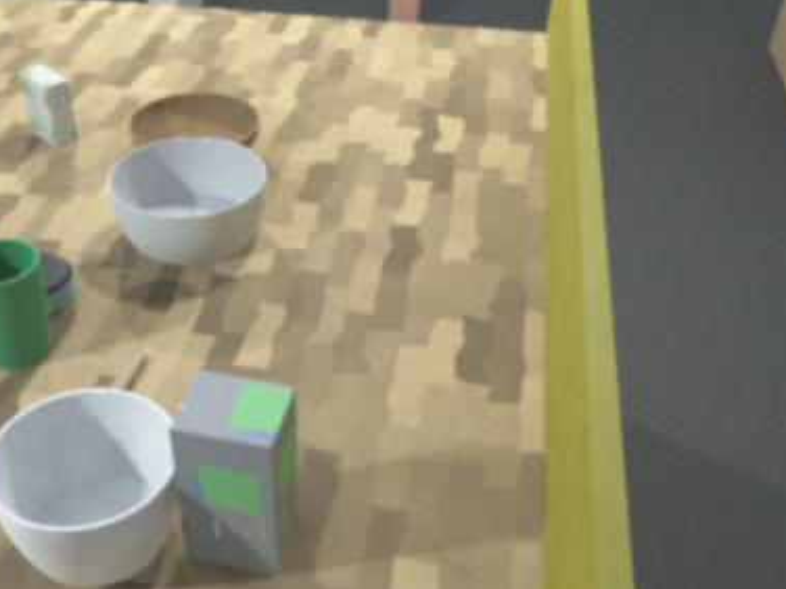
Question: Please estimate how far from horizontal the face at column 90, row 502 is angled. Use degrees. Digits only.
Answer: 0

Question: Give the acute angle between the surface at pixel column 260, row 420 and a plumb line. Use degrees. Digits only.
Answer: 90

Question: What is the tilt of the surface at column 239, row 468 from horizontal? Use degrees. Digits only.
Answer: 90

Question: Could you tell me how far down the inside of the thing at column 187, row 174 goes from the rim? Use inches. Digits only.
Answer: 2.9

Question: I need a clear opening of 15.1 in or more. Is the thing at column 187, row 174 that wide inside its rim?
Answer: No.

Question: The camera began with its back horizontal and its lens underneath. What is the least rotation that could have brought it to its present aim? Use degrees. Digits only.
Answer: 53

